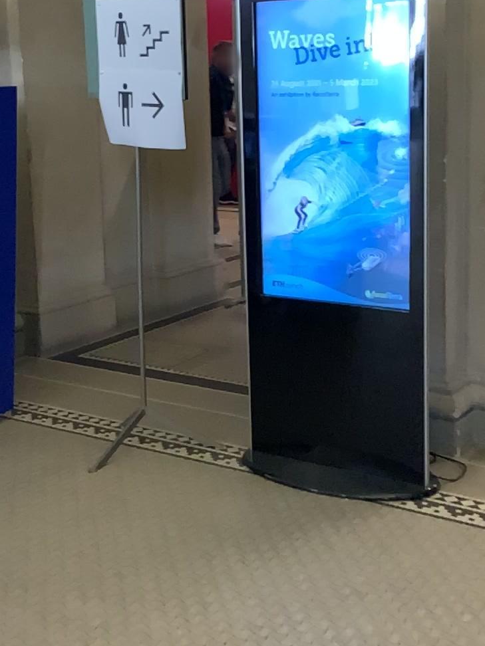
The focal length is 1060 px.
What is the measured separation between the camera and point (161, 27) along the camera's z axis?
399cm

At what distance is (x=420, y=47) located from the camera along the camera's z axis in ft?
11.6

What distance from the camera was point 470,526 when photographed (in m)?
3.57

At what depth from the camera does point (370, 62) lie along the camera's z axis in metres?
3.62

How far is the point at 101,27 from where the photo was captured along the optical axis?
3990 mm

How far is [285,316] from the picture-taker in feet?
13.4

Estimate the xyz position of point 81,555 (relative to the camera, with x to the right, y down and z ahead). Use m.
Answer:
(-0.51, 0.73, 3.44)

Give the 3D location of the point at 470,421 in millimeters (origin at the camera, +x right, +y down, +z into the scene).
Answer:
(901, 387, 4232)

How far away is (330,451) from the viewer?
406 centimetres

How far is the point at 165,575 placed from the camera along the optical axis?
3.29 metres

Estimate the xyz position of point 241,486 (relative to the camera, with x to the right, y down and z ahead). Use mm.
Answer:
(-5, 598, 3971)

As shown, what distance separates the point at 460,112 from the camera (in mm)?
3971

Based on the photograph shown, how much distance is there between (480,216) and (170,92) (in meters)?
1.29

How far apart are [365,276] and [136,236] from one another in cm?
97
